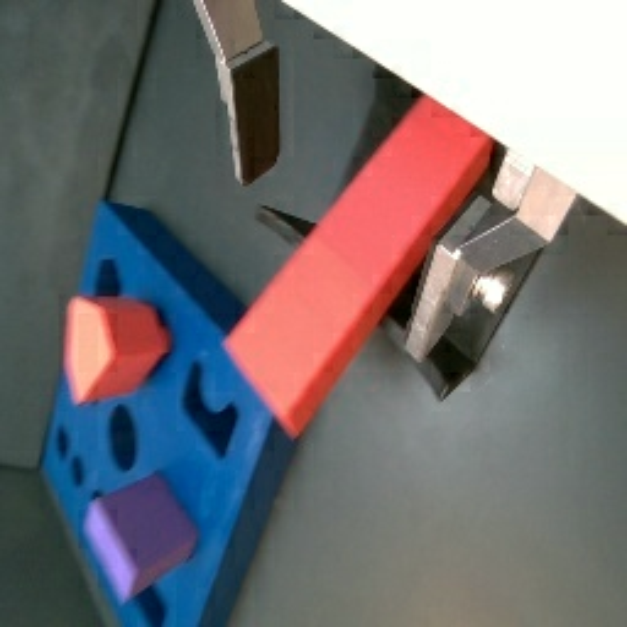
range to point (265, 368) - 0.162 m
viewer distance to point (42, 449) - 0.499 m
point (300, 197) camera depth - 0.285 m
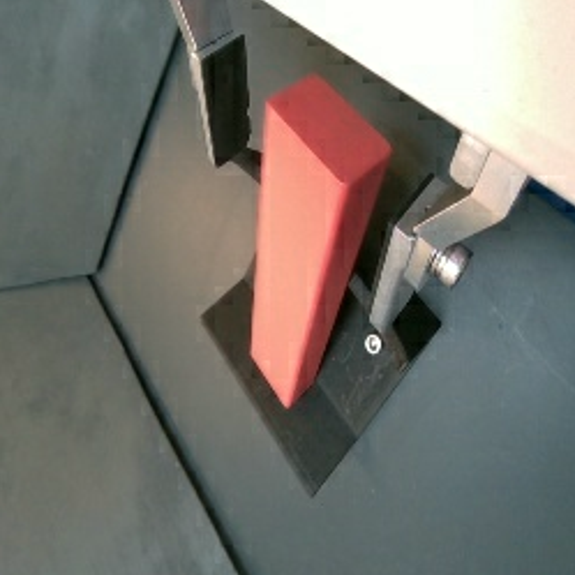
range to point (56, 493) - 0.316 m
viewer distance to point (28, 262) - 0.379 m
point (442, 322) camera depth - 0.209 m
